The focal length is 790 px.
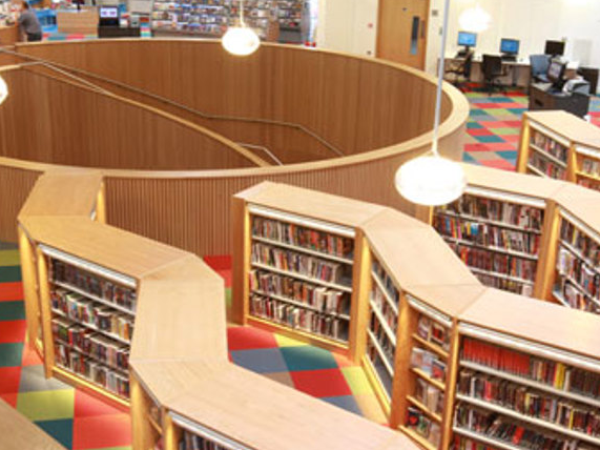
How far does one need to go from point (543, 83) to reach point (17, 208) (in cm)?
1180

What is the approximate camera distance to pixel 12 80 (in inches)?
514

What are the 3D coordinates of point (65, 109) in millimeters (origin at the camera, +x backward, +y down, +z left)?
(-13504, -1993, 4060)

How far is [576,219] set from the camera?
7.59 m

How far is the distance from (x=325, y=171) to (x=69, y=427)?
4.03 metres

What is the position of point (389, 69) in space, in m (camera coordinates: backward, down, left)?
(-13.02, -2.56, -1.48)

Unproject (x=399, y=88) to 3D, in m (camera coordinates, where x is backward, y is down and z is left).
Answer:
(-12.86, -2.22, -1.63)

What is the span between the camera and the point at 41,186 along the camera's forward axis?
315 inches

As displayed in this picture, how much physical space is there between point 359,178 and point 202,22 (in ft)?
41.3

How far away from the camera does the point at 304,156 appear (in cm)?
1467

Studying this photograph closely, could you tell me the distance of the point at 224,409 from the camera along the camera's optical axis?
463cm

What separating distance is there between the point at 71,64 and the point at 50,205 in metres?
7.84

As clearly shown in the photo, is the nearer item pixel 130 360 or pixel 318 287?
pixel 130 360

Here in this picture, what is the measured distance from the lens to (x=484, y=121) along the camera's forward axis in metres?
16.1

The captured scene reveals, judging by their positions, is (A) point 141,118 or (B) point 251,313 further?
(A) point 141,118

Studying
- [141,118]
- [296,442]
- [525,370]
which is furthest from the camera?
[141,118]

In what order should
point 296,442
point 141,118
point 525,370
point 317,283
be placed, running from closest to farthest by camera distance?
point 296,442
point 525,370
point 317,283
point 141,118

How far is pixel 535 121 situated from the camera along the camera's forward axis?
10804 millimetres

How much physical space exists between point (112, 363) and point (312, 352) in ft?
6.54

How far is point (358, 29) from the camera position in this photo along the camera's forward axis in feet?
61.6

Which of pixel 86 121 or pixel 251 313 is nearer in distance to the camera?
pixel 251 313

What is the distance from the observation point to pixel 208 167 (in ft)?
41.4

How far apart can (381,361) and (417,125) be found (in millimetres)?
6231
